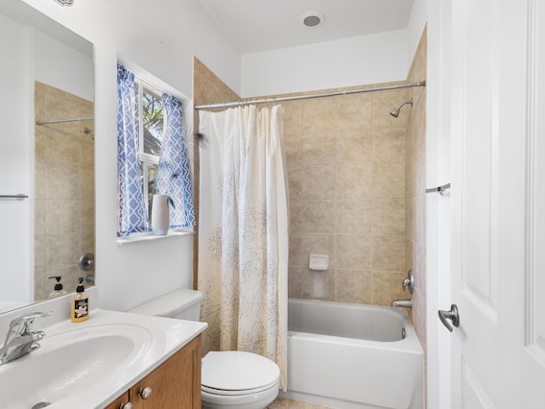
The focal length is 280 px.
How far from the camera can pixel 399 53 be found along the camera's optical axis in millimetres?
2242

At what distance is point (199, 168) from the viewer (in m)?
1.99

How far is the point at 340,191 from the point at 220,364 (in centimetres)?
156

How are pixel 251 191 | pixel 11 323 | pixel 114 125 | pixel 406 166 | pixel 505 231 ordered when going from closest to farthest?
pixel 505 231, pixel 11 323, pixel 114 125, pixel 251 191, pixel 406 166

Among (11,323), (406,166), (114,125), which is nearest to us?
(11,323)

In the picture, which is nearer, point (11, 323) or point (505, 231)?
point (505, 231)

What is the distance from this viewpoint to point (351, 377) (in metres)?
1.69

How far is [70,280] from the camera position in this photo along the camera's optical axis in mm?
1188

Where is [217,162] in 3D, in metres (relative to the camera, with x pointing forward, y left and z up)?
(1.94, 0.37, 0.29)

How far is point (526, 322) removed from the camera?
501 millimetres

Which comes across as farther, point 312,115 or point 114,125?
point 312,115

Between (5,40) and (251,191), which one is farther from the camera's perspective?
(251,191)

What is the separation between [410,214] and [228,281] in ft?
4.43

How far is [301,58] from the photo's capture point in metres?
2.50

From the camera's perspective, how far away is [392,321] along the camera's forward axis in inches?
85.8

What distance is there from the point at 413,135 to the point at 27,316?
215 cm

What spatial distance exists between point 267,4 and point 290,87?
2.28 ft

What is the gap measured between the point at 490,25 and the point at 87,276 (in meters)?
1.62

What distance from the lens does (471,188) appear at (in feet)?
2.51

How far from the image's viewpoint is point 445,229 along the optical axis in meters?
1.20

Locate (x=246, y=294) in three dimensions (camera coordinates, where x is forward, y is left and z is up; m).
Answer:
(1.79, 0.16, -0.57)

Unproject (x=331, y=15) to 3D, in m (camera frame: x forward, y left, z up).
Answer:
(2.08, -0.44, 1.40)

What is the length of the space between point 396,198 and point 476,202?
159cm
